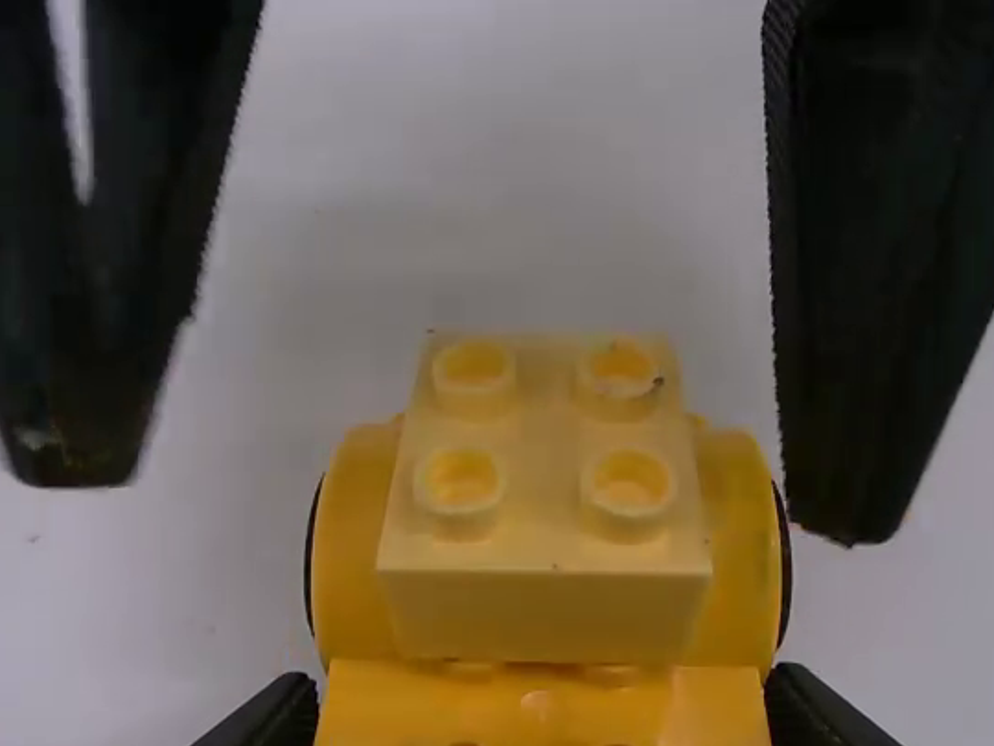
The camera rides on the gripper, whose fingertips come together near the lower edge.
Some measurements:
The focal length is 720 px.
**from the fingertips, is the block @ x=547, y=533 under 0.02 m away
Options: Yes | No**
No

